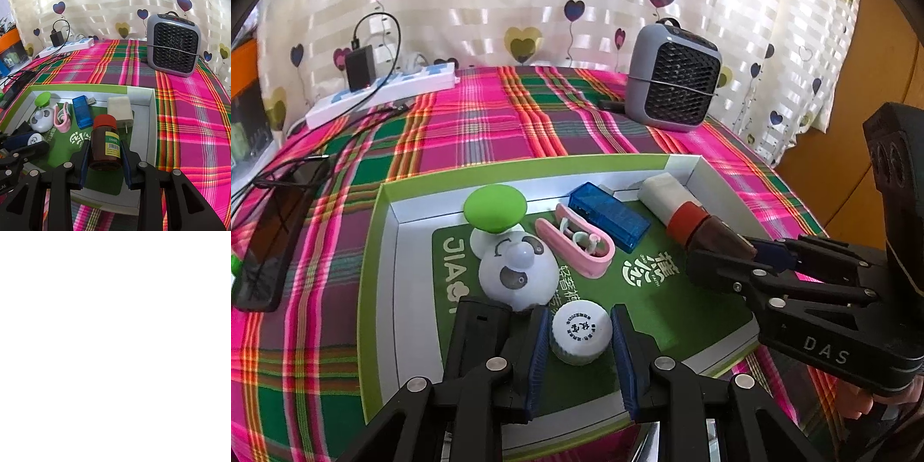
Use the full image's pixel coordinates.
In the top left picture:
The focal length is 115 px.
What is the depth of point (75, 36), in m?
0.378
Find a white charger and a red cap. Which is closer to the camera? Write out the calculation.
White charger: pixel (120, 106), depth ≈ 14.8 cm
Red cap: pixel (105, 122), depth ≈ 11.8 cm
Depths: 11.8 < 14.8
Answer: red cap
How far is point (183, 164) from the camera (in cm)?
10.5
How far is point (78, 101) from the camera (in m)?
0.171
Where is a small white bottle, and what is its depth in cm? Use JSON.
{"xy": [34, 139], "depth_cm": 13.3}
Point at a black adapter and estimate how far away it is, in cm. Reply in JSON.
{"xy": [56, 38], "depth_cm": 36.9}
